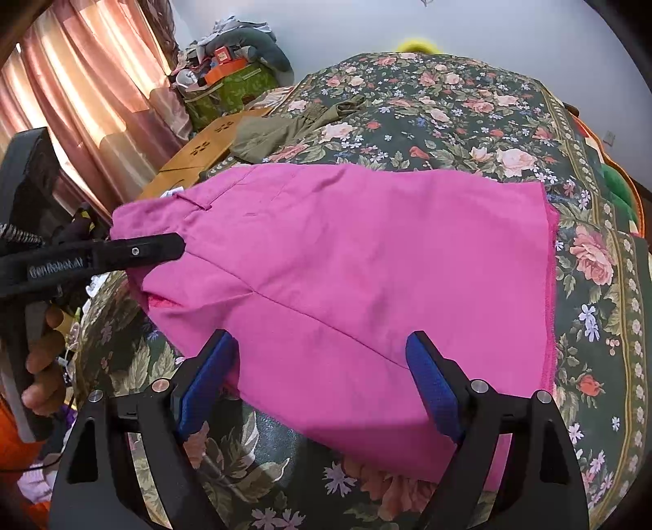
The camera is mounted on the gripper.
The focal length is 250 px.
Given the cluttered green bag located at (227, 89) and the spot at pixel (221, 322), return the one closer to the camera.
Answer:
spot at pixel (221, 322)
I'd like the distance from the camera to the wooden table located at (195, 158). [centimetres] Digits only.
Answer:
67.4
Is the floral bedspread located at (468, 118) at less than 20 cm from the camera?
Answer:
Nope
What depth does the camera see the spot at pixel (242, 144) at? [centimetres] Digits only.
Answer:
48.1
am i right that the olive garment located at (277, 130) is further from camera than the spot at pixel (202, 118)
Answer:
Nope
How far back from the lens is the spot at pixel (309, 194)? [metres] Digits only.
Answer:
0.187
